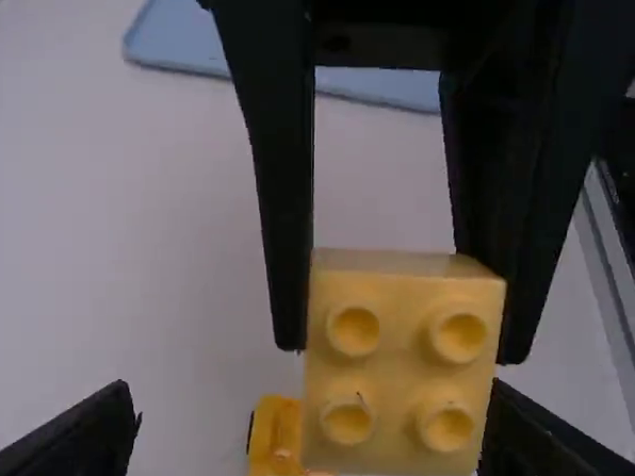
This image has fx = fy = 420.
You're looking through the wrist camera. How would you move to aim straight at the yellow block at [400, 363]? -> Correction is 1.5 centimetres right and 2.8 centimetres up.
